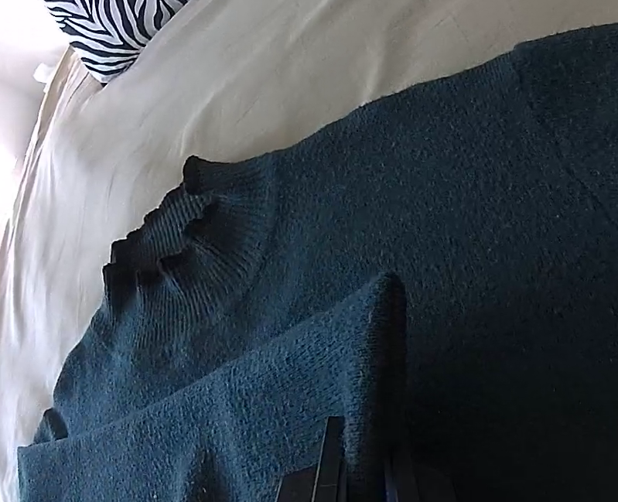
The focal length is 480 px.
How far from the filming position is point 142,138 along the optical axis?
38.7 centimetres

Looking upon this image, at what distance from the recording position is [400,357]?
117 millimetres

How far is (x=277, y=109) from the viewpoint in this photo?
250mm

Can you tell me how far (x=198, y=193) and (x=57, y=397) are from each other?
205 millimetres

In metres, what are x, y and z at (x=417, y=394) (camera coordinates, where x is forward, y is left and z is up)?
(0.132, -0.032, -0.042)

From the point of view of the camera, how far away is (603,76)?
12.2 centimetres

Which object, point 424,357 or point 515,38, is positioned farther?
point 515,38

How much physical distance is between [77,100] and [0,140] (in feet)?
4.65

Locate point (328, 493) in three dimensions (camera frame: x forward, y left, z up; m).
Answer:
(0.087, -0.003, -0.049)

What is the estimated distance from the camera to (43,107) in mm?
1030

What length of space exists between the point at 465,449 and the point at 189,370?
14.0 centimetres

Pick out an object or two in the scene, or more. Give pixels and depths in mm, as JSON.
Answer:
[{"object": "collar", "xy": [176, 236], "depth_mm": 254}]

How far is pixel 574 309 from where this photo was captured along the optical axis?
109 millimetres

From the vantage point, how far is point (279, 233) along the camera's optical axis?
0.20 m

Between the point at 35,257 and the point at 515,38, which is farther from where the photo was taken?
the point at 35,257

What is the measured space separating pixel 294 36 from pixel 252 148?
8.5 centimetres

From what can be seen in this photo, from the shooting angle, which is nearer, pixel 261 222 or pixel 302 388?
pixel 302 388

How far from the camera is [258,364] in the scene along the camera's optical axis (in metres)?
0.17
